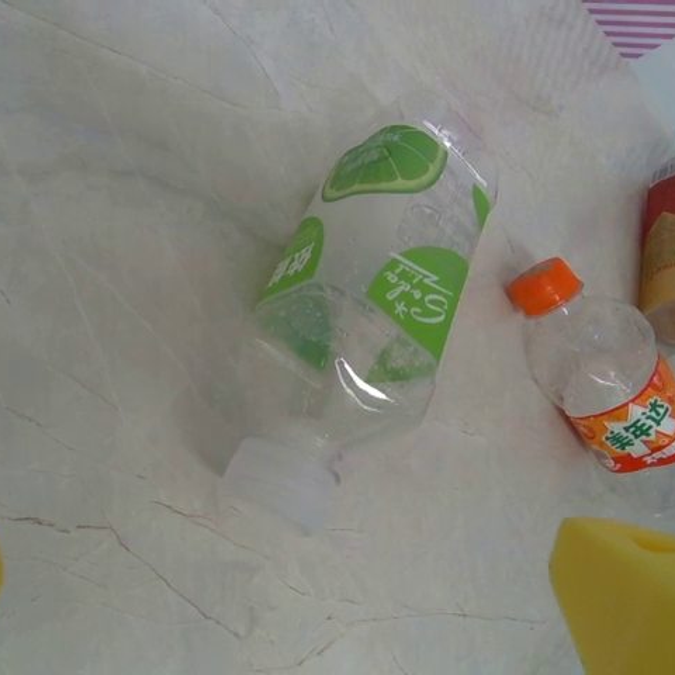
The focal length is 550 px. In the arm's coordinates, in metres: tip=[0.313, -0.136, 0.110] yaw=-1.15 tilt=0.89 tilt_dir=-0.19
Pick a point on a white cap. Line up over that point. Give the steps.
White cap: at (270, 474)
Going straight down, the gripper lands at: (98, 517)
Gap right in the image ~ 0.034 m
Gap up in the image ~ 0.012 m
Image right, in the arm's axes = (cos(yaw), sin(yaw)) = (cos(-1.15), sin(-1.15)) = (0.408, -0.913)
Image up, in the arm's axes = (-sin(yaw), cos(yaw)) = (0.913, 0.408)
Move = gap right * image right + gap up * image up = 0.034 * (0.408, -0.913) + 0.012 * (0.913, 0.408) = (0.025, -0.026) m
Goal = tip + move = (0.313, -0.136) + (0.025, -0.026) = (0.338, -0.162) m
Distance to move = sqrt(0.025**2 + (-0.026)**2) = 0.036 m
Lined up before moving (within 0.02 m)? 0.036 >= 0.02, so no
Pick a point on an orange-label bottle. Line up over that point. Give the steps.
Orange-label bottle: at (654, 429)
Going straight down, the gripper lands at: (98, 517)
Gap right in the image ~ 0.249 m
Gap up in the image ~ 0.031 m
Image right, in the arm's axes = (cos(yaw), sin(yaw)) = (cos(-1.15), sin(-1.15)) = (0.408, -0.913)
Image up, in the arm's axes = (-sin(yaw), cos(yaw)) = (0.913, 0.408)
Move = gap right * image right + gap up * image up = 0.249 * (0.408, -0.913) + 0.031 * (0.913, 0.408) = (0.130, -0.215) m
Goal = tip + move = (0.313, -0.136) + (0.130, -0.215) = (0.443, -0.351) m
Distance to move = sqrt(0.130**2 + (-0.215)**2) = 0.251 m
Lined up before moving (within 0.02 m)? 0.251 >= 0.02, so no
